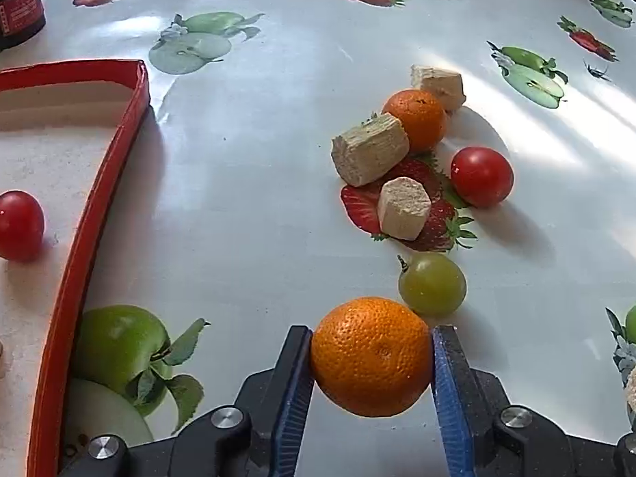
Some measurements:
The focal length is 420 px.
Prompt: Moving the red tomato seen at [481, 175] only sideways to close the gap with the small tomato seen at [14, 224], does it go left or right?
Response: left

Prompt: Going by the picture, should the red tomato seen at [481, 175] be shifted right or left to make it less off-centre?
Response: left

